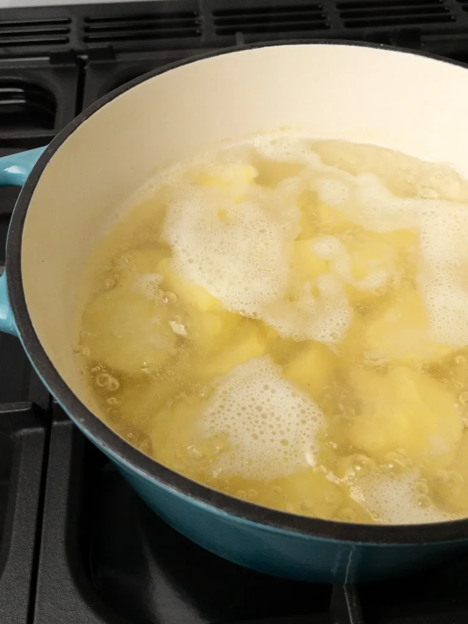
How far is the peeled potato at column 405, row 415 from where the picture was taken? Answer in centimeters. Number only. 42.0
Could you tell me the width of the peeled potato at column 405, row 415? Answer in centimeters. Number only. 4.4
